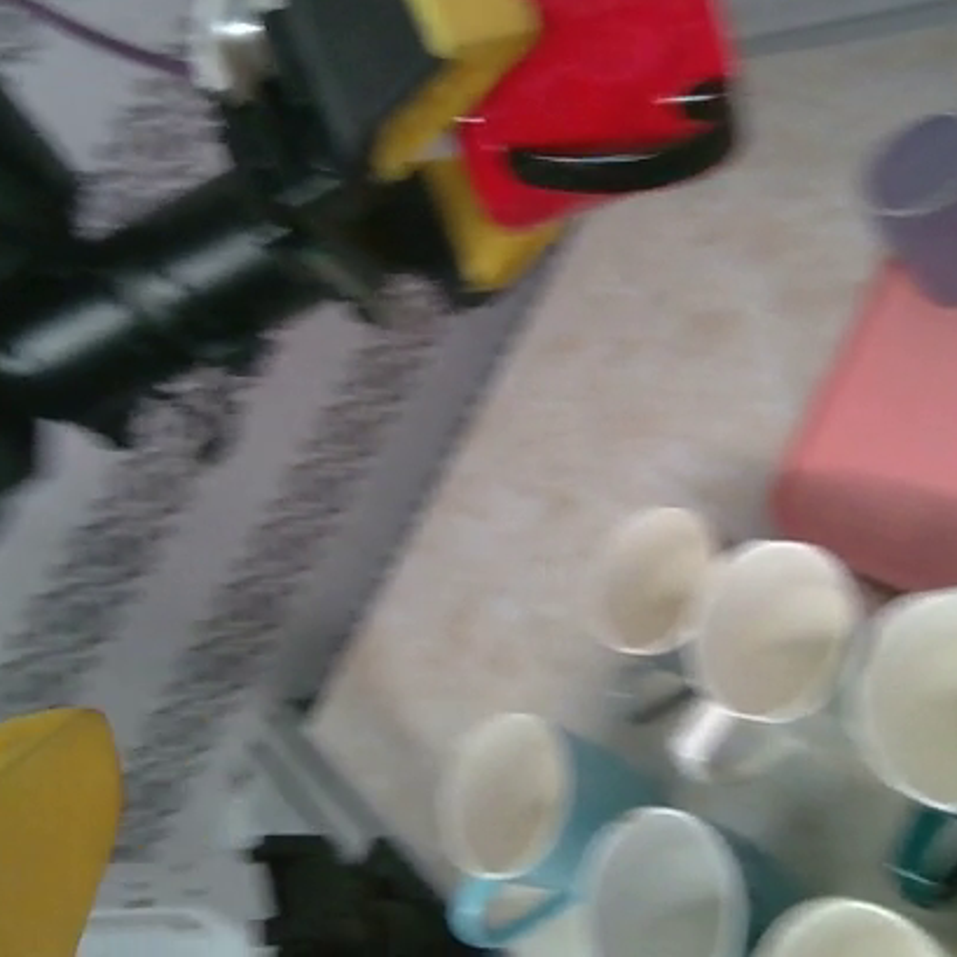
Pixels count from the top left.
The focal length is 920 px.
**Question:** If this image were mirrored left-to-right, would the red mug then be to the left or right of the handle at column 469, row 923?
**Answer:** Left

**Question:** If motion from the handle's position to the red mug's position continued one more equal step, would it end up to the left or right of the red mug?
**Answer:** Right

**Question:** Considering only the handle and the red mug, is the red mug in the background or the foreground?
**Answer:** The foreground

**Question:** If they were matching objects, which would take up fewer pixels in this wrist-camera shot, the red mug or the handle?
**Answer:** The handle

